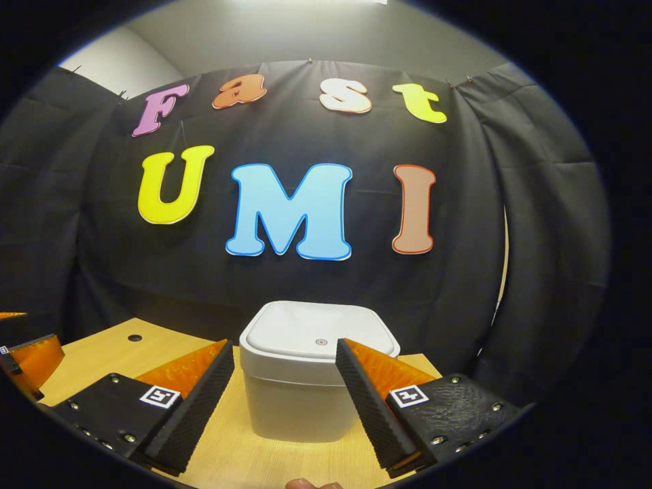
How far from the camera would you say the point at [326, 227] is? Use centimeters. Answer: That's 54.6 centimeters.
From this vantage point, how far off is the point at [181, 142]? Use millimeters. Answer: 516 millimeters or so.
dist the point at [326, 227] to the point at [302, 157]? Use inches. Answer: Roughly 9.1 inches in a straight line.
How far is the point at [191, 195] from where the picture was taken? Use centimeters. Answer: 51.3 centimeters.
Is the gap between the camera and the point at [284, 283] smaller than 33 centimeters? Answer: No
